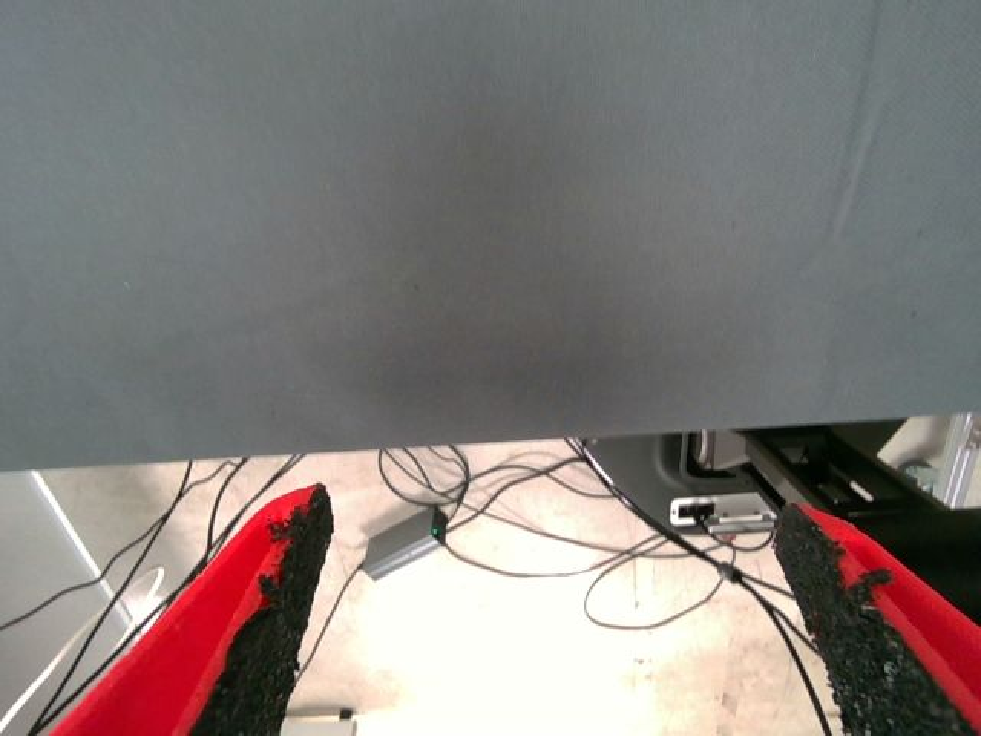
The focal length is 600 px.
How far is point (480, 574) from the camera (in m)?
1.50
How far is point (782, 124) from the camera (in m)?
0.16
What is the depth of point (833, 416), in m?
0.21
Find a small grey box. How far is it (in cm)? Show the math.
Location: (406, 543)
Opposite edges: (361, 566), (448, 518)
Size in the image = sqrt((448 - 361)^2 + (566 - 518)^2) = 99 px
Real size: about 23.9 cm
Distance from the camera = focal length * real size / size in the image = 600 * 23.9 / 99 = 144.8 cm
